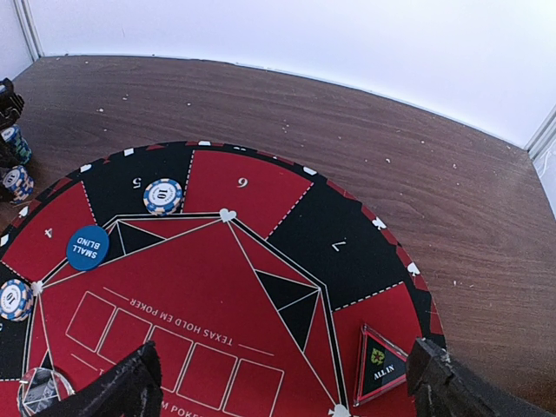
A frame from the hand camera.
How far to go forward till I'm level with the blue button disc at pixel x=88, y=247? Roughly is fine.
~0.14 meters

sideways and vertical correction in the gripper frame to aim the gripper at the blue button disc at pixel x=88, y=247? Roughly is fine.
left: 0.19 meters; down: 0.04 meters

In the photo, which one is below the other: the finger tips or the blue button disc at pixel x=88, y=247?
the finger tips

